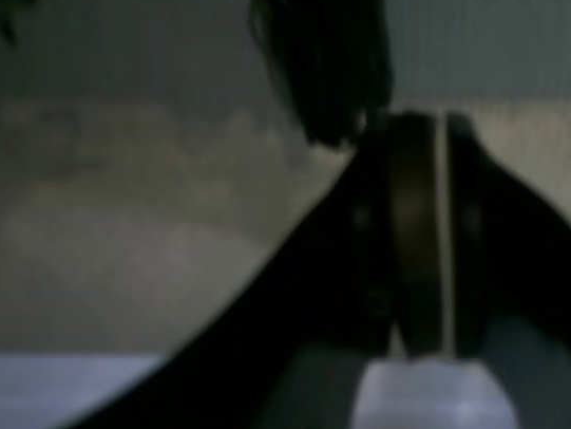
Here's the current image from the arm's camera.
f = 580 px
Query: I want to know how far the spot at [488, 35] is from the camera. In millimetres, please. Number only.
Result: 539
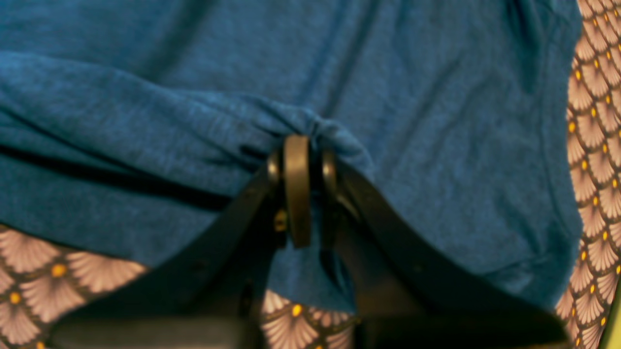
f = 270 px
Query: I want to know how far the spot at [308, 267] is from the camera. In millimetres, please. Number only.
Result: 136
